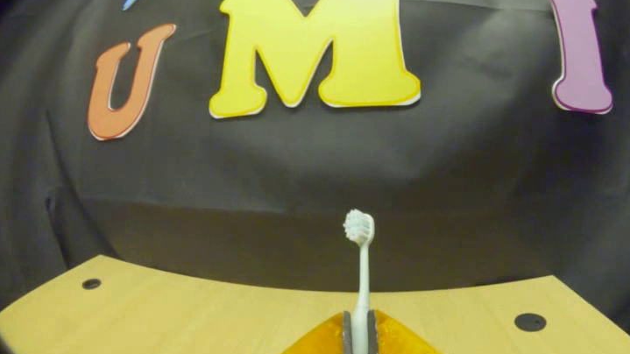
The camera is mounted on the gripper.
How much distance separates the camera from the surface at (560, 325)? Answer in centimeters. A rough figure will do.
24 cm

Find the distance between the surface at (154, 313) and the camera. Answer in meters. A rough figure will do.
0.39 m

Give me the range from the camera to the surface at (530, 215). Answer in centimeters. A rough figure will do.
36 cm

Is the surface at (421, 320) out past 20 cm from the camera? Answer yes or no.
yes

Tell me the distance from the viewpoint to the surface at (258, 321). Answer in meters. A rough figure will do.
0.39 m

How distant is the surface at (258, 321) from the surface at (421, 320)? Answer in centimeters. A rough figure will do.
26 cm

